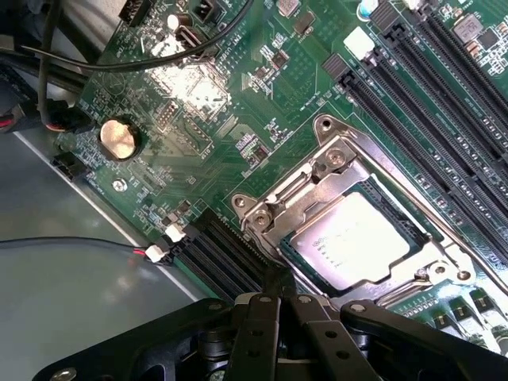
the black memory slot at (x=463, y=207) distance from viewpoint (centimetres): 13.0
